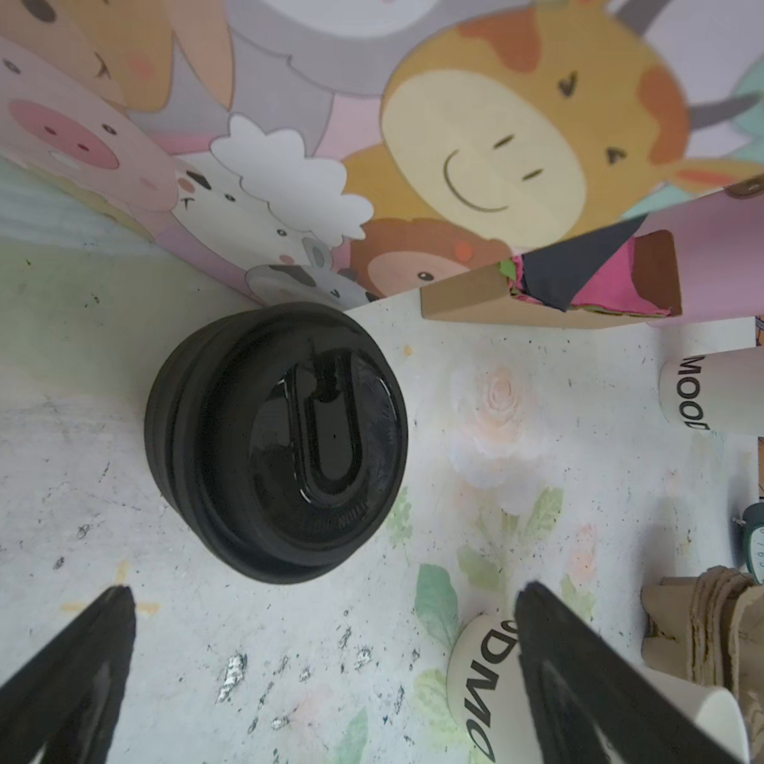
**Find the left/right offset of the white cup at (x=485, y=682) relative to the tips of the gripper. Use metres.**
0.080 m right

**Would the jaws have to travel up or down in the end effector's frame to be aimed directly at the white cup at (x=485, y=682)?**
down

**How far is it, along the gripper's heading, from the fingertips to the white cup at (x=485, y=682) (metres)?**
0.066 m

